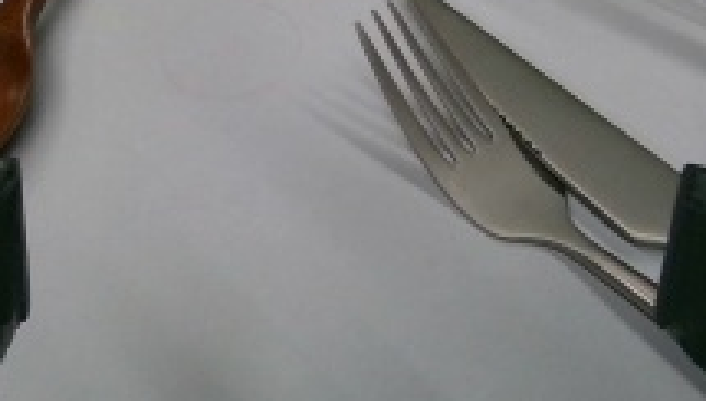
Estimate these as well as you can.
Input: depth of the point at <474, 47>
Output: 19.1 centimetres.
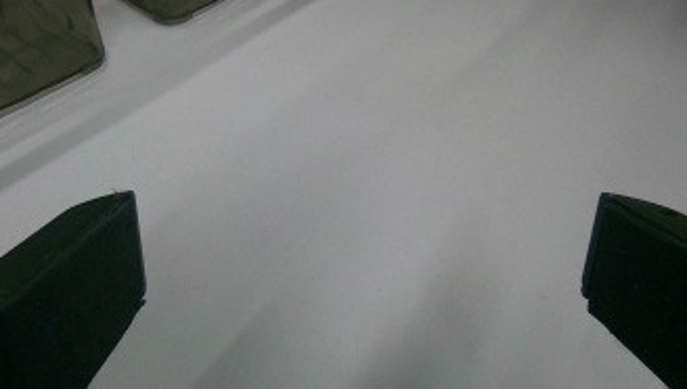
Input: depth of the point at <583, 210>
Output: 17.4 centimetres.
